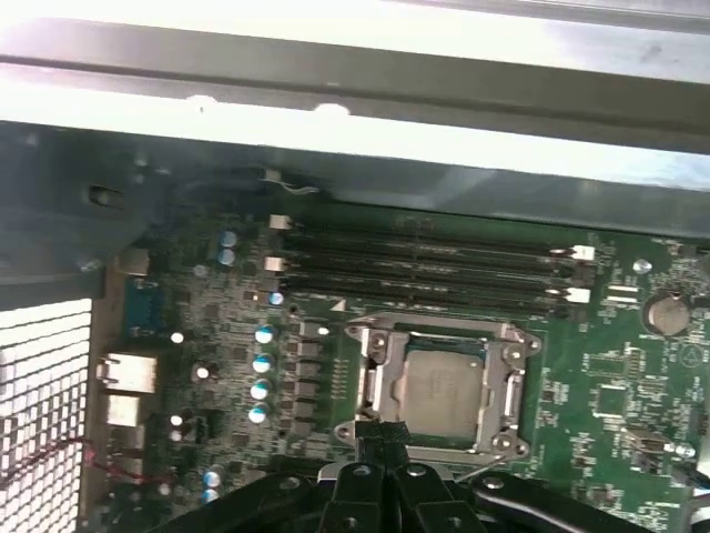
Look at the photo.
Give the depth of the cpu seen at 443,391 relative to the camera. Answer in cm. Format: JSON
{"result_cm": 22.5}
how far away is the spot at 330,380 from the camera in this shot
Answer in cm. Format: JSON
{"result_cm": 23.3}
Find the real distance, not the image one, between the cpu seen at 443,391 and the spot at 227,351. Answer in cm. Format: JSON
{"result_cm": 11.5}
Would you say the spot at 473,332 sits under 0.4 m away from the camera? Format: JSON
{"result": true}
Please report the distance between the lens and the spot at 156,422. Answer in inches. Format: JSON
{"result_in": 9.0}
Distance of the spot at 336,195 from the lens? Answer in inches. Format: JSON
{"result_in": 8.9}
